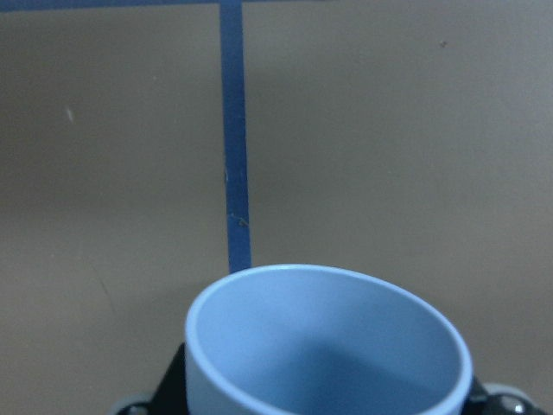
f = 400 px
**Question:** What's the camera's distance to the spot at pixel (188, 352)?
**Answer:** About 136 mm.

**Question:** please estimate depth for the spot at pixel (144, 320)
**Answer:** About 183 mm.

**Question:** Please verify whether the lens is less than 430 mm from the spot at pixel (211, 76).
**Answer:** Yes.

